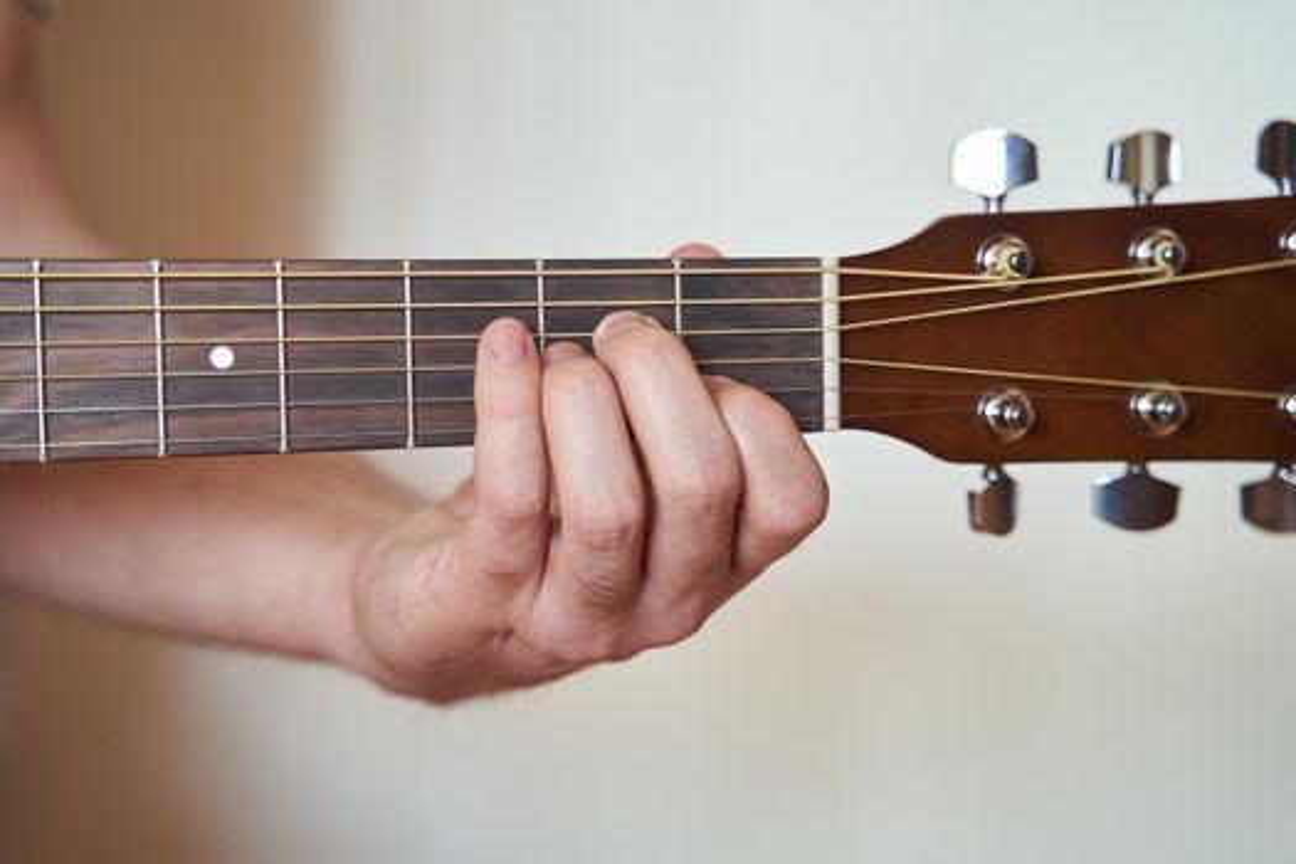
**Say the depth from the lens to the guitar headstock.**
20.3 inches

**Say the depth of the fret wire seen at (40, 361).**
20.0 inches

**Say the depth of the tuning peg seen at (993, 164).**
19.9 inches

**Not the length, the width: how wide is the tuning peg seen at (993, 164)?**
0.8 inches

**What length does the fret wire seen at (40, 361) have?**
1.9 inches

